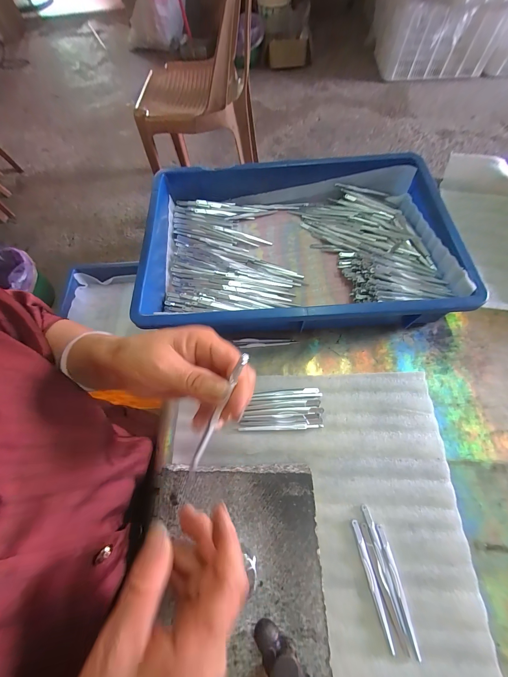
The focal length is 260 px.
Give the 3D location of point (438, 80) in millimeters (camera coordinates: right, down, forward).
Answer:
(1161, -1630, 1655)

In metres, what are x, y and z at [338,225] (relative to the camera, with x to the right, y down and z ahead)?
(0.141, -0.188, 0.436)

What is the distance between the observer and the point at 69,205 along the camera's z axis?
1.378 m

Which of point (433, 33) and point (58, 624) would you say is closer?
point (58, 624)

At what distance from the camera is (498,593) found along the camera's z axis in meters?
0.258

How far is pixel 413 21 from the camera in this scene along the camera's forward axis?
4.304ft

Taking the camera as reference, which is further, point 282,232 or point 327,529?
point 282,232

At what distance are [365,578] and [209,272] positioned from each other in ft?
1.365

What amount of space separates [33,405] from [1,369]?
0.036 metres

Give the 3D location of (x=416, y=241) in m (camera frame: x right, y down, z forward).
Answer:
(0.241, -0.143, 0.390)

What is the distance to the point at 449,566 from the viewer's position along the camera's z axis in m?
0.263

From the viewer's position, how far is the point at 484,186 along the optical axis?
18.58 inches

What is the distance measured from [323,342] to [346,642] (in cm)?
30.9

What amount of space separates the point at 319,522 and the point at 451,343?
11.55 inches

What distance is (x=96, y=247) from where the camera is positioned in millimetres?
1243

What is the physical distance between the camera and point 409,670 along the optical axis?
0.237 meters

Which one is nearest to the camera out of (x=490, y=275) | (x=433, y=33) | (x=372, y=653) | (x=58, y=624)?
(x=58, y=624)

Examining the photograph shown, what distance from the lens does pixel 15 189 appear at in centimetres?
150.2

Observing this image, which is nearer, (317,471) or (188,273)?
(317,471)

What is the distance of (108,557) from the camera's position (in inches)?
8.46

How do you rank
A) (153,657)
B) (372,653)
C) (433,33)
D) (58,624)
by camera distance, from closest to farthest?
(153,657) → (58,624) → (372,653) → (433,33)

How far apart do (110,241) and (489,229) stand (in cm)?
138.4

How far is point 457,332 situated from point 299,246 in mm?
267
